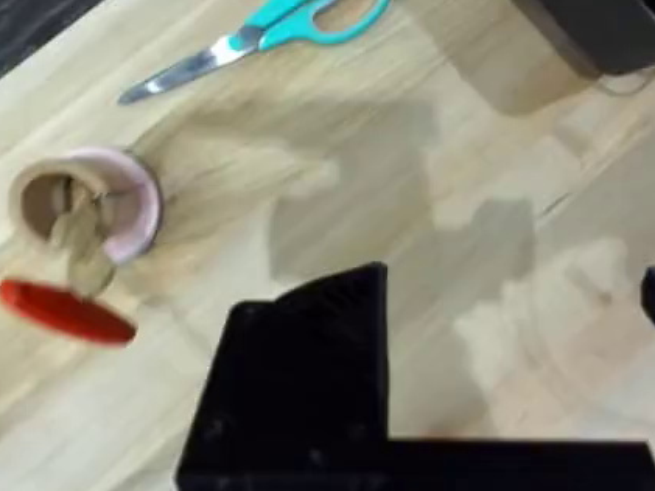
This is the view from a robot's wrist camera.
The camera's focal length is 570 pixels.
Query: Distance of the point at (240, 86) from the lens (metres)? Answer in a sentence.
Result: The camera is separated from the point at (240, 86) by 0.414 metres.
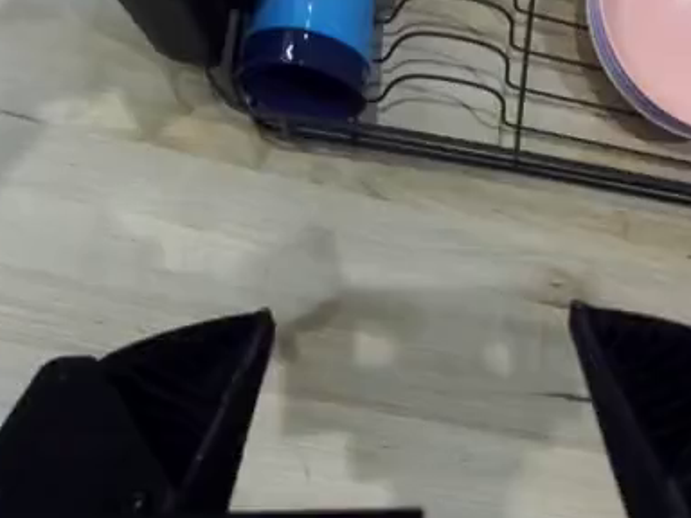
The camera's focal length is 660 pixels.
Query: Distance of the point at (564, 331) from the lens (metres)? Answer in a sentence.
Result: The camera is separated from the point at (564, 331) by 0.427 metres.
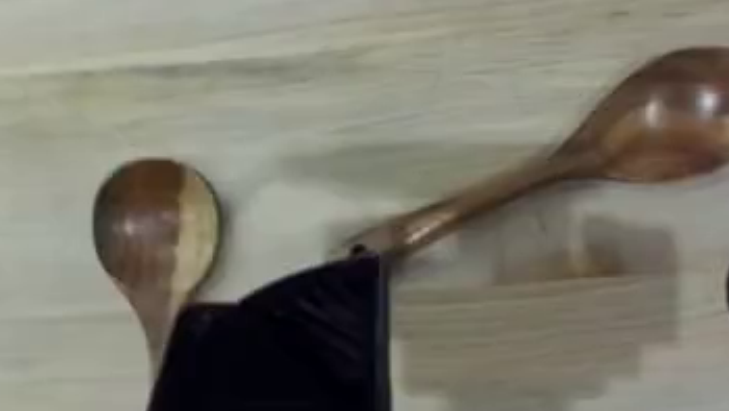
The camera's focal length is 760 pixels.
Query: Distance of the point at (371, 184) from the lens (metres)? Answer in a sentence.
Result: The camera is separated from the point at (371, 184) by 0.432 metres.
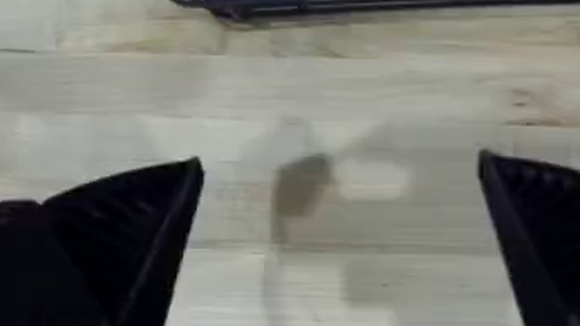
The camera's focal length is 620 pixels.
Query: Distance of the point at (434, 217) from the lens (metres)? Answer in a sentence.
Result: The camera is separated from the point at (434, 217) by 0.419 metres.
